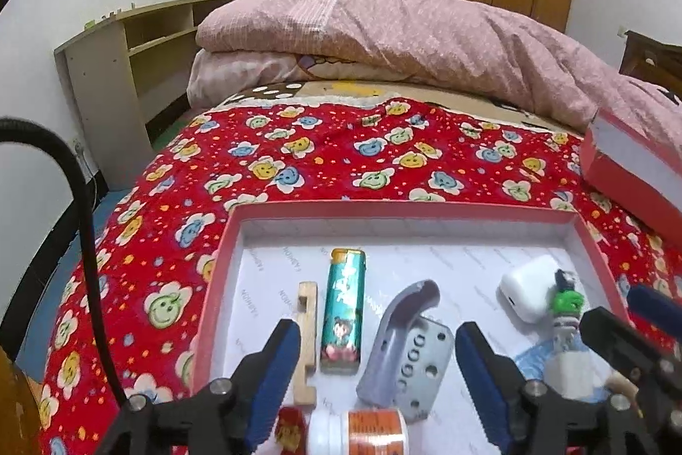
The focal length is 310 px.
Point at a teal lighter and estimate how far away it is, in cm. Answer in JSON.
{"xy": [348, 262], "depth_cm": 20.2}
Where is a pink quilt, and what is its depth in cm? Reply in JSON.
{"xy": [459, 44], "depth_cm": 53.0}
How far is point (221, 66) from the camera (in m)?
0.530
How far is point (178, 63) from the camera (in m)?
1.332
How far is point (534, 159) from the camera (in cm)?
37.8
